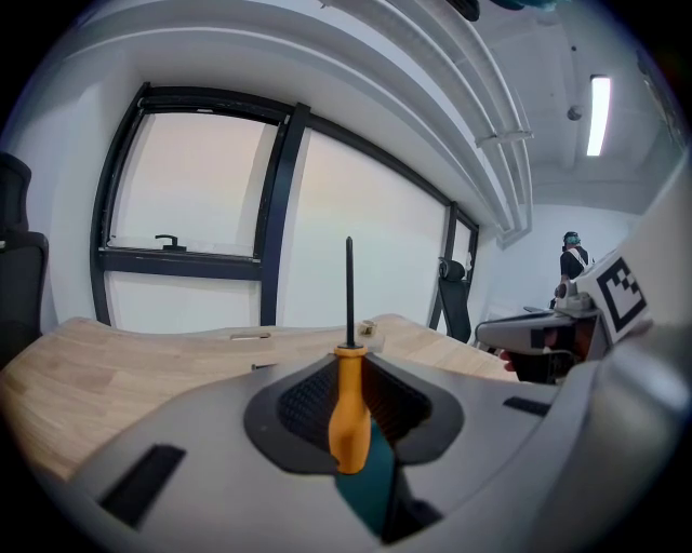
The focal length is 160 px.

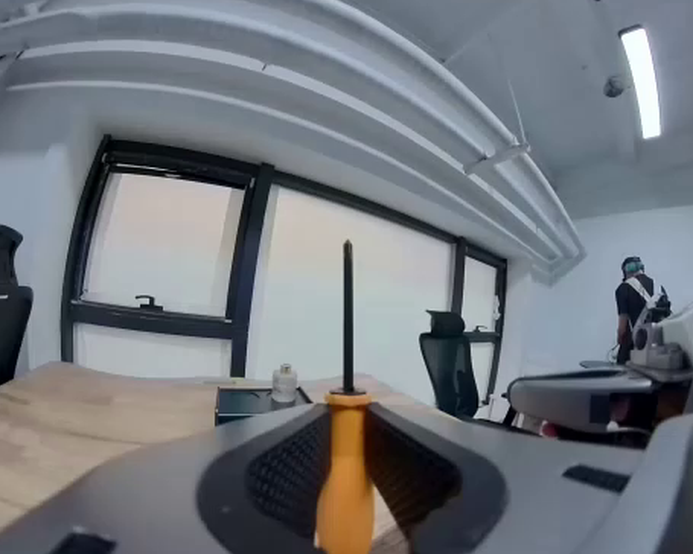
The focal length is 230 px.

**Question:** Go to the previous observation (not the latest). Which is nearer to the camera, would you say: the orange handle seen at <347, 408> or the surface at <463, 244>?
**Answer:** The orange handle seen at <347, 408>.

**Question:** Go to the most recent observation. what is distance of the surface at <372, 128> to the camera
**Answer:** ~108.2 cm.

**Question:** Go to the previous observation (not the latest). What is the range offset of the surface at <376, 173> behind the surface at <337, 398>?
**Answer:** ~87.9 cm.

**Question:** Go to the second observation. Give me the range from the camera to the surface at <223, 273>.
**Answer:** ~105.3 cm.

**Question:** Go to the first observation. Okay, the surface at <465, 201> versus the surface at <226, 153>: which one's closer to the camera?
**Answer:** The surface at <226, 153>.

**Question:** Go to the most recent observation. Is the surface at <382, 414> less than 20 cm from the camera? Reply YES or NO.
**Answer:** YES.

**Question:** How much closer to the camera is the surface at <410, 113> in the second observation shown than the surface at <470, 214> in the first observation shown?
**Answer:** 71.2 cm.

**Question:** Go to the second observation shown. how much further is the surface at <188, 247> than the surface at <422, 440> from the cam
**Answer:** ~90.5 cm.

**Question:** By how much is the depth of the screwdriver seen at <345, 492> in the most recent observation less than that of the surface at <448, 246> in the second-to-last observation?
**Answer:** 141.8 cm.

